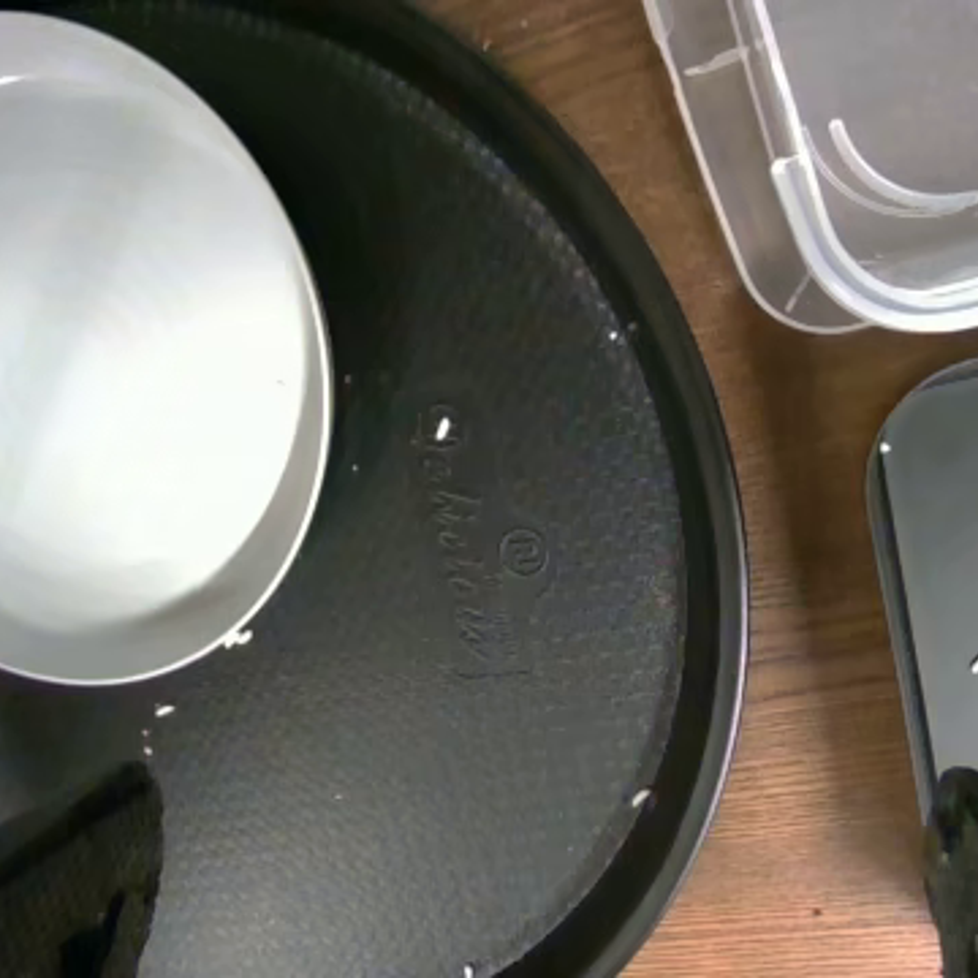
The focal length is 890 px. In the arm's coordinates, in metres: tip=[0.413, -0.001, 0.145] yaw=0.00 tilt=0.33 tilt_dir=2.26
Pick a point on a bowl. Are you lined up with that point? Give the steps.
Bowl: pixel (42, 338)
Going straight down, the gripper lands at: (656, 523)
Offset right in the image ≈ -0.186 m
Offset up in the image ≈ 0.048 m
Image right, in the arm's axes = (cos(yaw), sin(yaw)) = (cos(0.00), sin(0.00)) = (1.000, 0.000)
Image up, in the arm's axes = (-sin(yaw), cos(yaw)) = (0.000, 1.000)
Move = offset right * image right + offset up * image up = -0.186 * (1.000, 0.000) + 0.048 * (0.000, 1.000) = (-0.186, 0.048) m
Target = tip + move = (0.413, -0.001) + (-0.186, 0.048) = (0.227, 0.047) m
Distance to move = sqrt((-0.186)^2 + 0.048^2) = 0.192 m
Lined up (within 0.02 m)? 0.192 >= 0.02, so no
